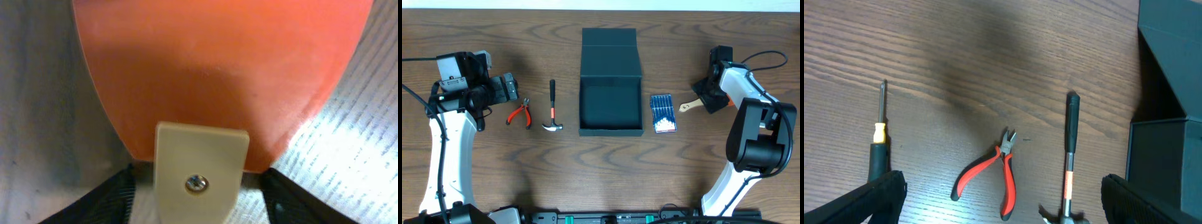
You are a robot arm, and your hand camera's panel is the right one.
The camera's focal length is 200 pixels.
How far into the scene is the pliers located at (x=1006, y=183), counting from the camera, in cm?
25 cm
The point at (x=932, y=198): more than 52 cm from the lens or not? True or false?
False
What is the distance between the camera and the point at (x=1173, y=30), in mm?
343 mm
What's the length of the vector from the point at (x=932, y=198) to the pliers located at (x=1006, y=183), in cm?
9 cm
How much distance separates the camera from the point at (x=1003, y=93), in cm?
28 cm
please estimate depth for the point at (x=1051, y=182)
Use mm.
273 mm
